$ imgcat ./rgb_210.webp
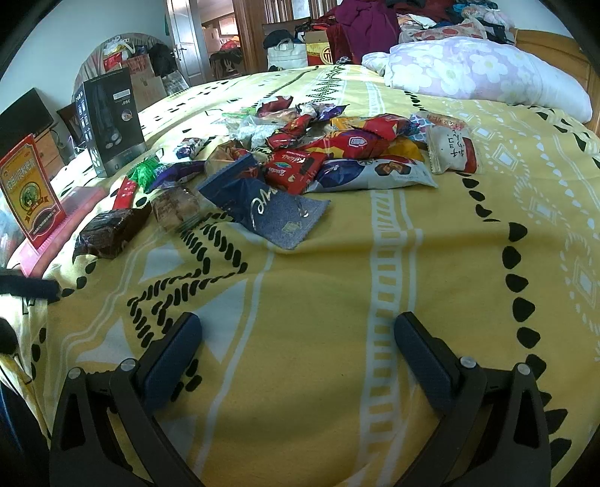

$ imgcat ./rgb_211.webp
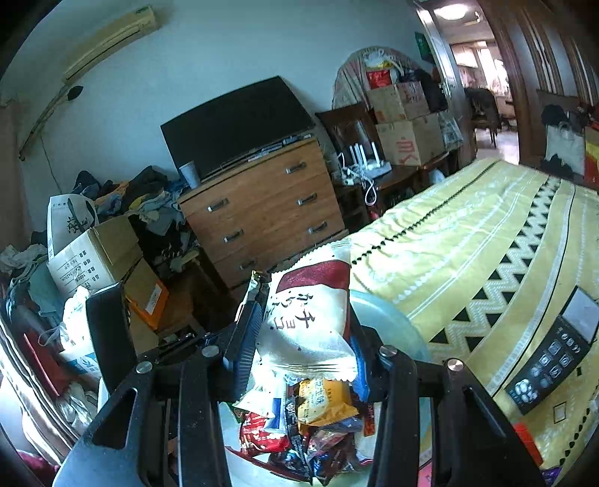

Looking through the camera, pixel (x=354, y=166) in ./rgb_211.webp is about 1.36 m away.
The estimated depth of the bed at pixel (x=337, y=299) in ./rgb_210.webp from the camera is 0.10 m.
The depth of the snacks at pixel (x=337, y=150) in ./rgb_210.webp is 0.17 m.
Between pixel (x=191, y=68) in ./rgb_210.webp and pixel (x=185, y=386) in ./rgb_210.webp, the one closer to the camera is pixel (x=185, y=386) in ./rgb_210.webp.
